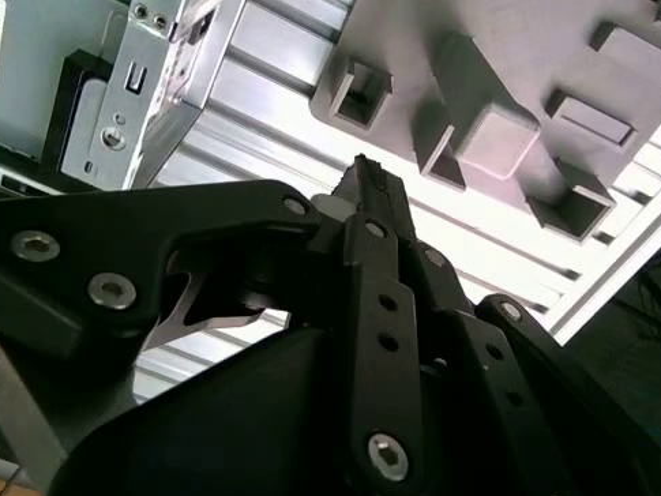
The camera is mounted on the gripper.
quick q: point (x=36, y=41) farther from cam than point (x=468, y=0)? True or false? False
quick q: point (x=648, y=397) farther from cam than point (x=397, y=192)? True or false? True
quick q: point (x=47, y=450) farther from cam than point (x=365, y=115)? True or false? False
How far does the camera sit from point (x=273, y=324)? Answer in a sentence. In this image, the depth of point (x=273, y=324) is roughly 480mm.
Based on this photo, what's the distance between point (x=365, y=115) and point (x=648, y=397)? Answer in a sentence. Point (x=365, y=115) and point (x=648, y=397) sit about 1769mm from each other.
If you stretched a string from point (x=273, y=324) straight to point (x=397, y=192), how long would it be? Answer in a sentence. The vector from point (x=273, y=324) to point (x=397, y=192) has a length of 351mm.
